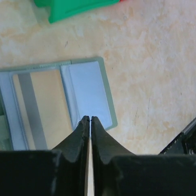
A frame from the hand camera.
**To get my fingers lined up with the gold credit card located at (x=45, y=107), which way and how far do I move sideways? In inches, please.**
1.9 inches left

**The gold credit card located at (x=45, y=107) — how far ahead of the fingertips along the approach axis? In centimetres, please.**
3.1 centimetres

